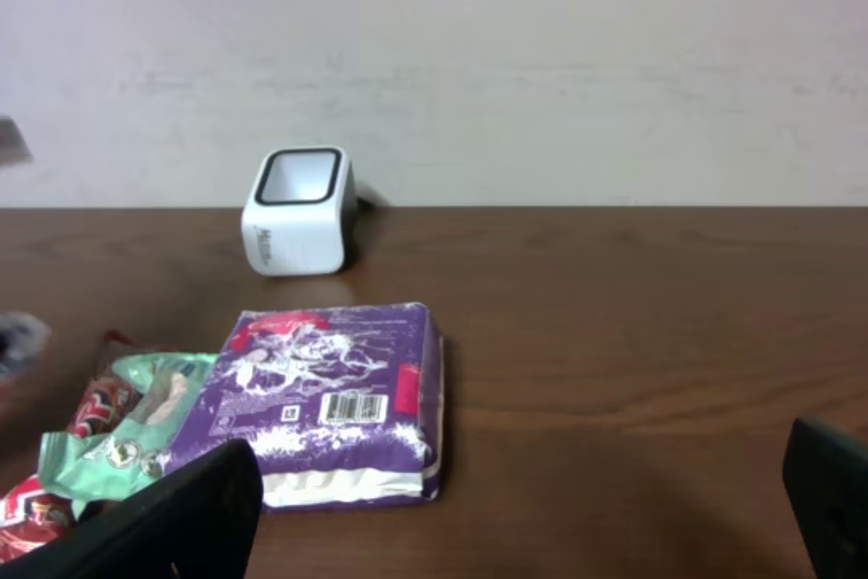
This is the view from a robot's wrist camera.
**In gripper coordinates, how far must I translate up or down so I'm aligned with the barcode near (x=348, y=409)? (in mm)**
Down: 88 mm

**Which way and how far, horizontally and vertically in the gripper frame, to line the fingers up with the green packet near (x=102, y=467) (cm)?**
Left: 19.6 cm; down: 11.0 cm

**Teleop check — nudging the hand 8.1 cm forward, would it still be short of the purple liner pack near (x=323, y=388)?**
Yes

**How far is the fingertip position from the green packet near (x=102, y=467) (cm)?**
About 25.3 cm

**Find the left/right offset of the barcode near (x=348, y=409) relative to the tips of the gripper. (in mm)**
Left: 80 mm

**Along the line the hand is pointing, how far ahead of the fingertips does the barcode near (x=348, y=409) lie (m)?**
About 0.134 m

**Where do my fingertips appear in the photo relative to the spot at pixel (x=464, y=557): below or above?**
Above

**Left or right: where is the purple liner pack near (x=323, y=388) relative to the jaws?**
Left

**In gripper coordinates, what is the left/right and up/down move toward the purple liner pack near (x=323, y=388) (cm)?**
Left: 9.5 cm; down: 8.5 cm

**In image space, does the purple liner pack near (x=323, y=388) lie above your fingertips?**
Yes

